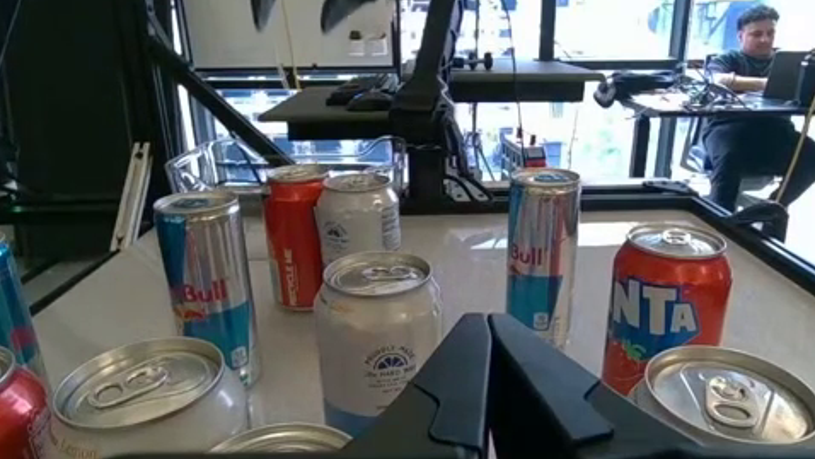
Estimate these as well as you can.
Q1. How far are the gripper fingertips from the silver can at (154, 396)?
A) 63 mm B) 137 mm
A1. B

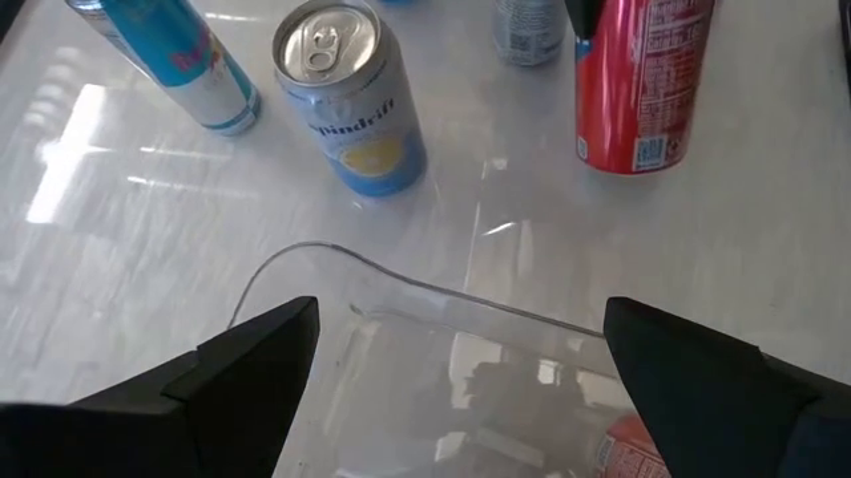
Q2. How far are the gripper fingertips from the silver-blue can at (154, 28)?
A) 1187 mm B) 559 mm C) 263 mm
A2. C

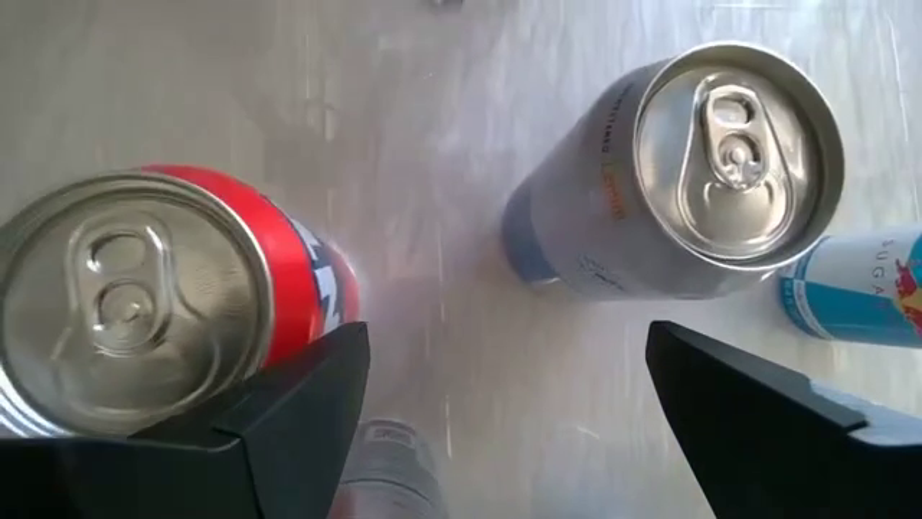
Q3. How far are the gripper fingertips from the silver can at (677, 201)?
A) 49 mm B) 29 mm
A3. A

